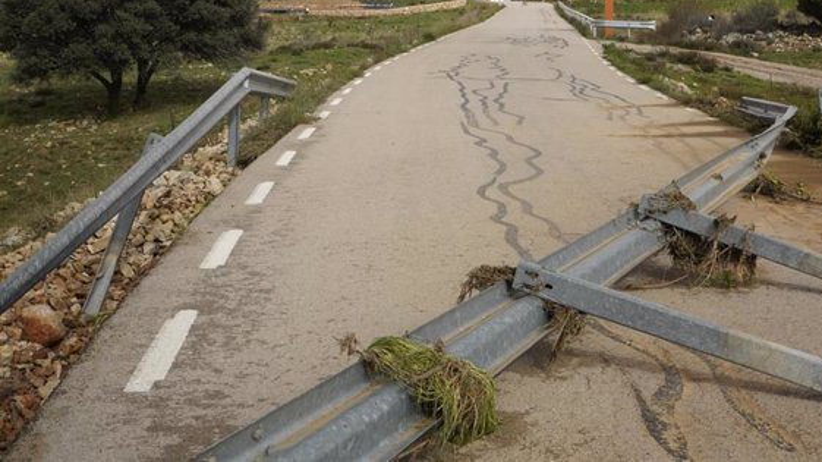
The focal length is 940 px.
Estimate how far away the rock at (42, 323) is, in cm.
517.6
